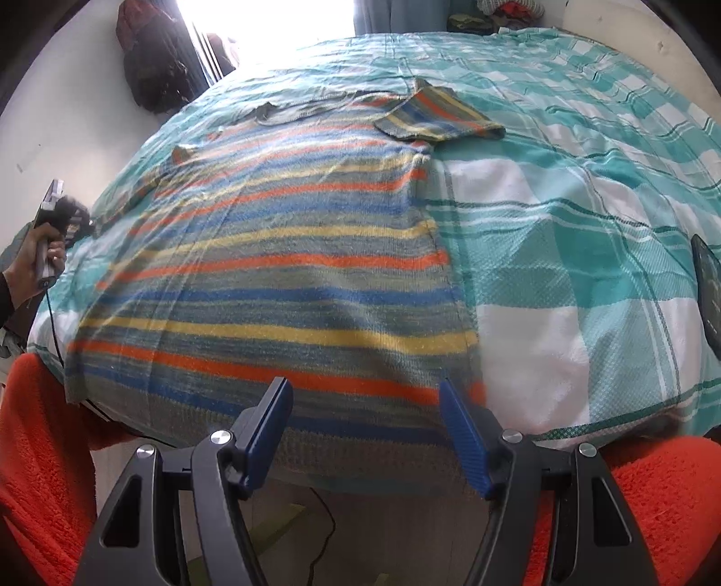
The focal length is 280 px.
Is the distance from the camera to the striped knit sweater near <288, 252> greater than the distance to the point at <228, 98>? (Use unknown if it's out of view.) nope
